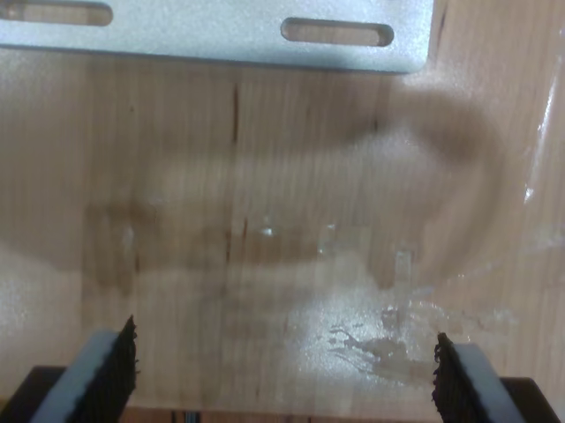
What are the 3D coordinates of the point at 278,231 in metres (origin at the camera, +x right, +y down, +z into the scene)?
(-0.003, 0.007, 0.168)

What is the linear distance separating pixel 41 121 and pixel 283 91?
70 millimetres

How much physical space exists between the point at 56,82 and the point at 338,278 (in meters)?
0.102

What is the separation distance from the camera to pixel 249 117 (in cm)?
15.9

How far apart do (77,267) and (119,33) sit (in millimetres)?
71

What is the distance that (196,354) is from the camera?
176mm

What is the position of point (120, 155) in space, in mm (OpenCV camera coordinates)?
(-50, -16, 160)

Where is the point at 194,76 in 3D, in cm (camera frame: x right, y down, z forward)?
(-2.7, -3.8, 15.5)

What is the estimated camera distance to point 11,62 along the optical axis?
0.152 meters

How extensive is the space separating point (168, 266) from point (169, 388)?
4.2 cm

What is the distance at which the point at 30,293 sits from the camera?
0.168m

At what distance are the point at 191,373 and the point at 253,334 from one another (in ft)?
0.080

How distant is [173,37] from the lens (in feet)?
0.488

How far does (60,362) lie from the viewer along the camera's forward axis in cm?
17.3

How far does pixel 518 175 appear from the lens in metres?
0.168

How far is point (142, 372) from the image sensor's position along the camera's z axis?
0.176 metres

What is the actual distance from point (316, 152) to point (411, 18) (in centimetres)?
4.6

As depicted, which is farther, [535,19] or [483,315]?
[483,315]

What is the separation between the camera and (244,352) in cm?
17.7
